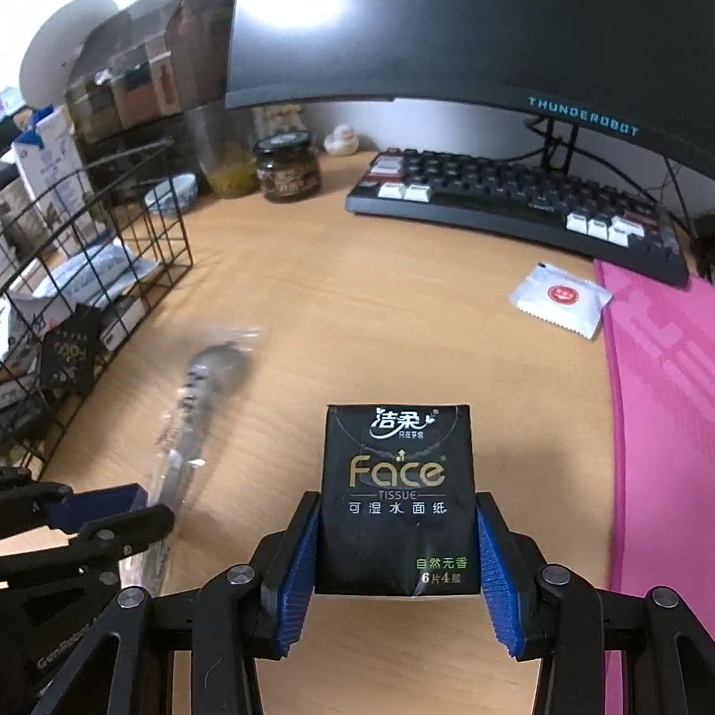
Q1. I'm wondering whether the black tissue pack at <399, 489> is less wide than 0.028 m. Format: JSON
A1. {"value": false}

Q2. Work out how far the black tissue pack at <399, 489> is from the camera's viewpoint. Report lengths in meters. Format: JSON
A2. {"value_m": 0.109}

